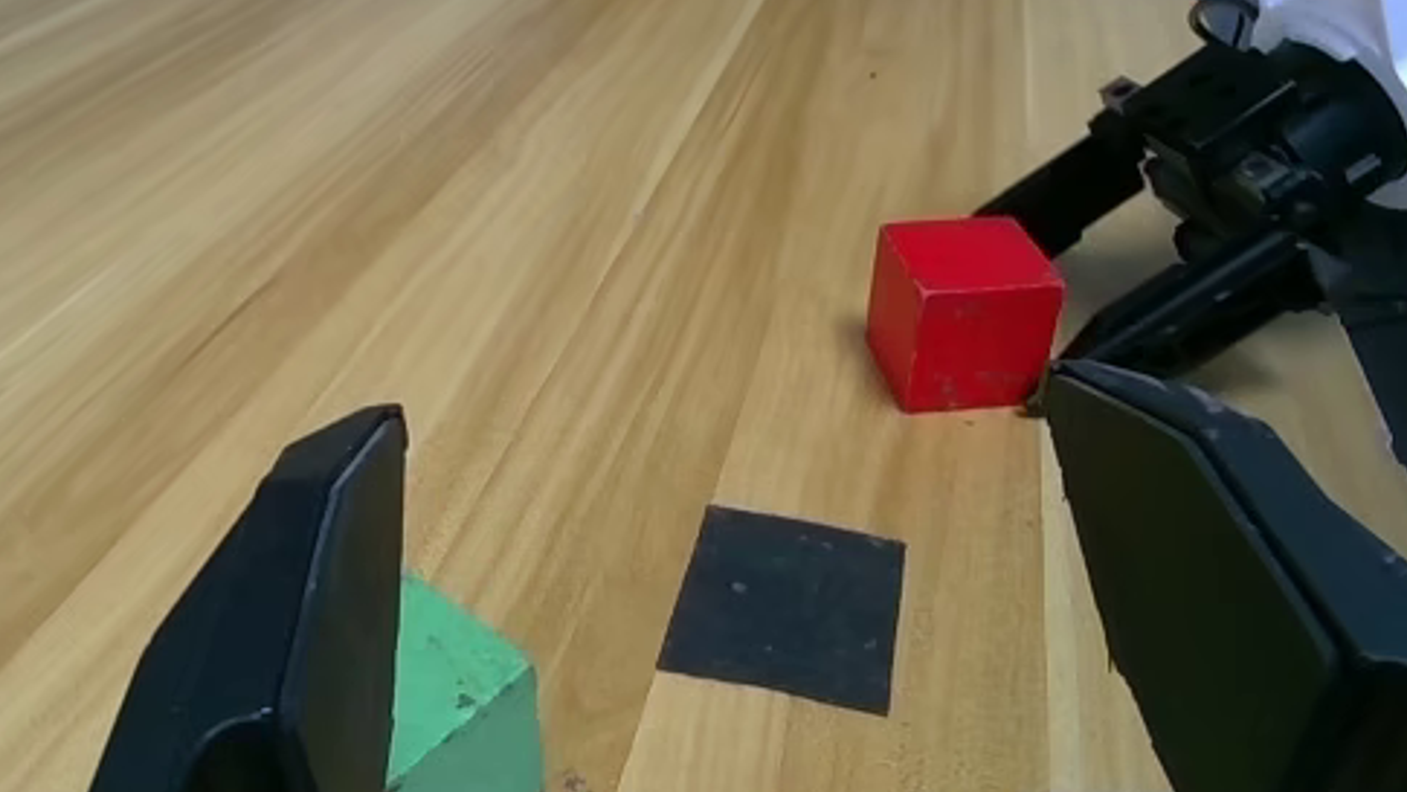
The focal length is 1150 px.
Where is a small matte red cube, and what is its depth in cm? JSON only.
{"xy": [964, 291], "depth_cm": 29.7}
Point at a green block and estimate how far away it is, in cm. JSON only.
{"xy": [465, 720], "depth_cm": 18.8}
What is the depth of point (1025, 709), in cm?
23.5
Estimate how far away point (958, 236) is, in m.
0.323
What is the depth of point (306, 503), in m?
0.097
